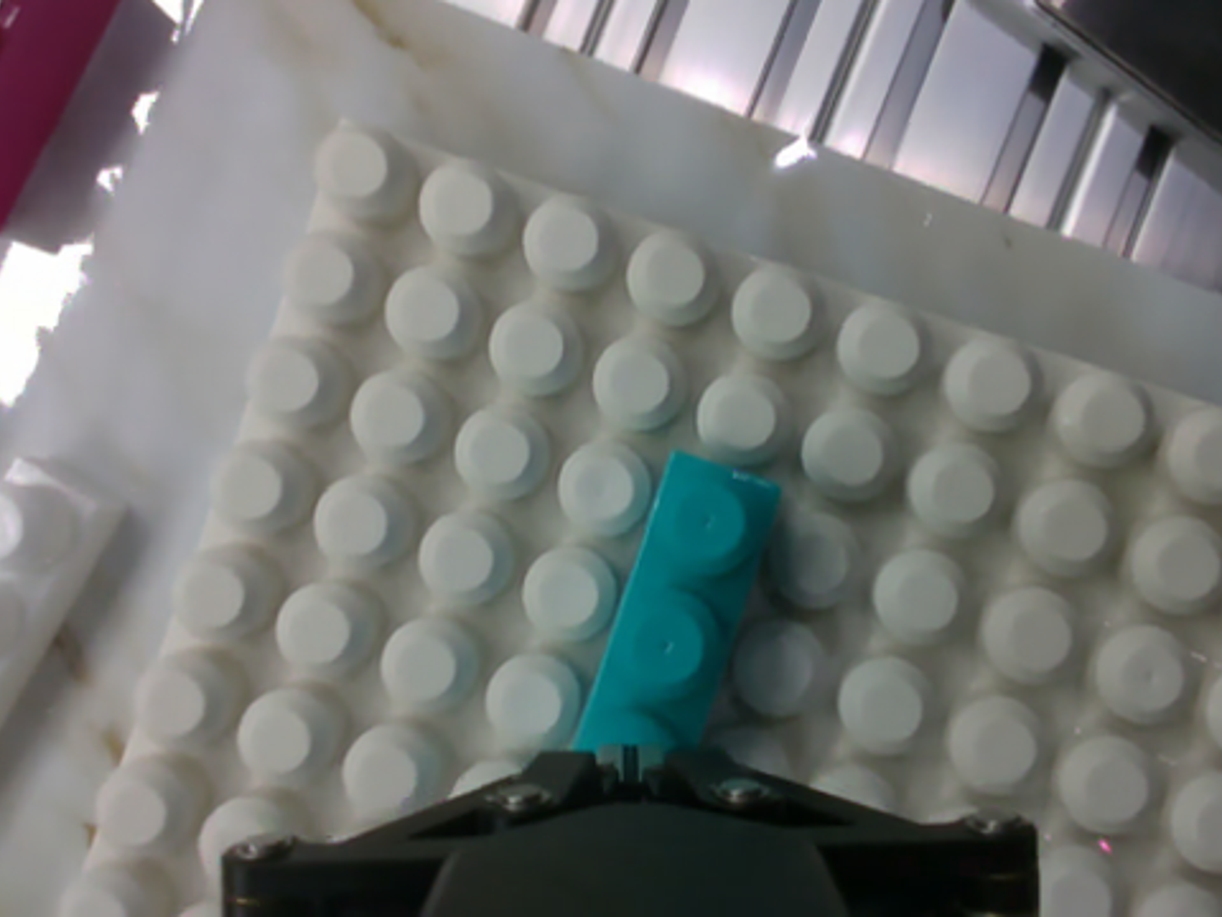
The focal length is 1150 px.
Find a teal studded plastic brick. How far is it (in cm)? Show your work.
Position in the image: (691, 576)
Opposite edges: (624, 598), (733, 634)
Span in the image = √((733 - 624)² + (634 - 598)²) = 115 px
Physical span ≈ 3.1 cm
Distance = focal length × physical span / span in the image = 1150 × 3.1 / 115 = 31.0 cm
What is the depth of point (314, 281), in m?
0.333
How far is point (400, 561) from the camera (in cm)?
34.2
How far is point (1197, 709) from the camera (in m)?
0.324
